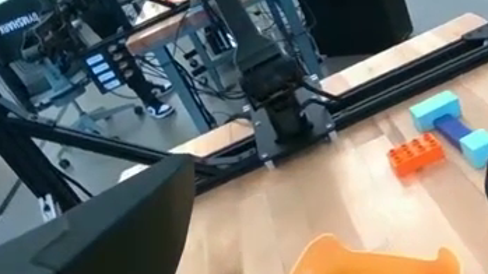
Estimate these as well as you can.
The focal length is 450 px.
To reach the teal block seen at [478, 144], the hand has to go right.
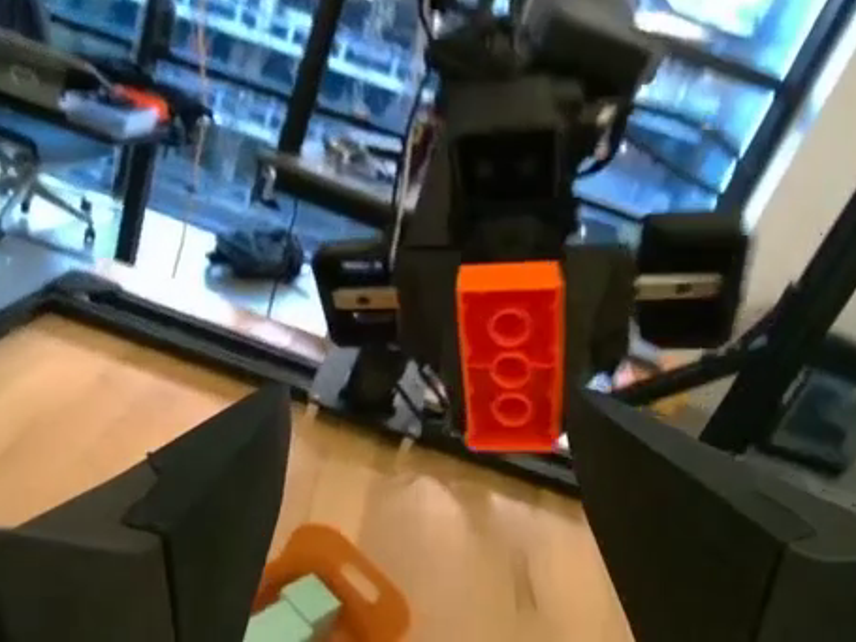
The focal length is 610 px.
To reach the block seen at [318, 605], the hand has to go left.
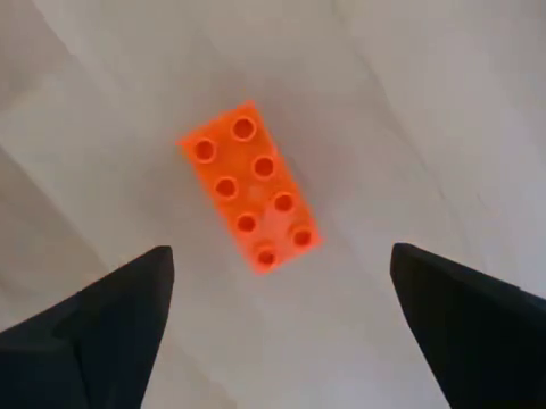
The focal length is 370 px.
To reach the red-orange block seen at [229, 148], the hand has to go left.
